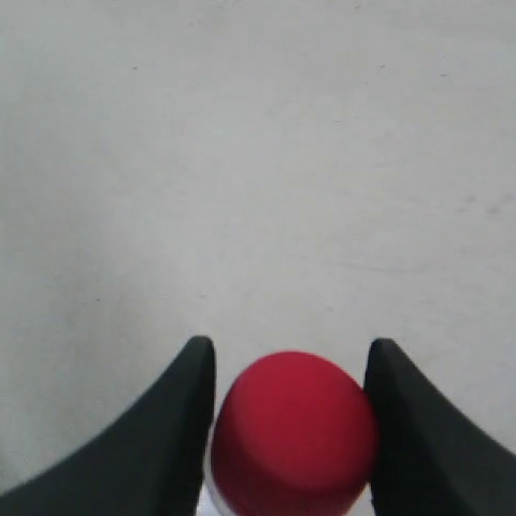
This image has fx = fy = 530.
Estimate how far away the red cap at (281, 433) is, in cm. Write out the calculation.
True span ≈ 3.0 cm
Edges: (213, 433), (376, 433)
Apparent span = 376 − 213 = 163 px
Distance from the camera = focal length × true span / apparent span = 530 × 3.0 / 163 = 9.8 cm
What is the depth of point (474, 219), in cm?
25.4
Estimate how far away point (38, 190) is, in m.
0.473
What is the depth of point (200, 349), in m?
0.109
